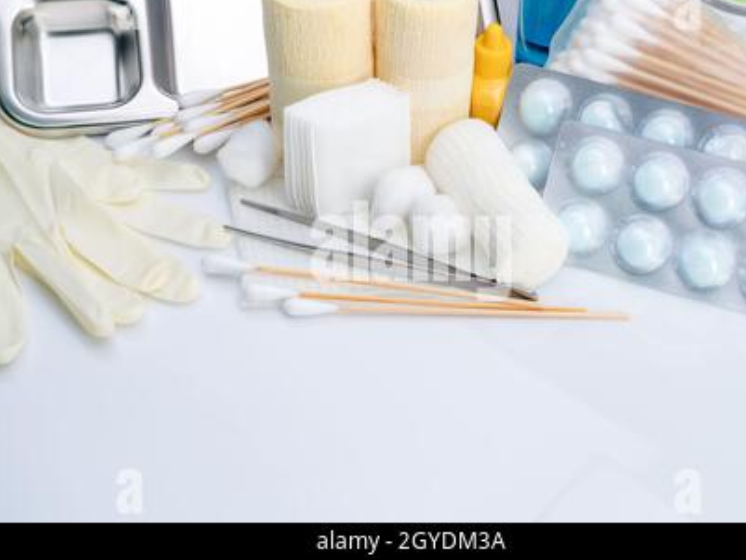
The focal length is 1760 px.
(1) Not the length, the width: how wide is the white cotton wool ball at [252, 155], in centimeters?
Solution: About 2.4 centimeters.
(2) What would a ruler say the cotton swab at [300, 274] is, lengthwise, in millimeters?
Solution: About 139 millimeters.
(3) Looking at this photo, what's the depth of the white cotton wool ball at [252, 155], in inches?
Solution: About 30.3 inches.
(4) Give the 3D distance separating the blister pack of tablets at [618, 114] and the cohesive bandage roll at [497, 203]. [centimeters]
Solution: About 7.6 centimeters.
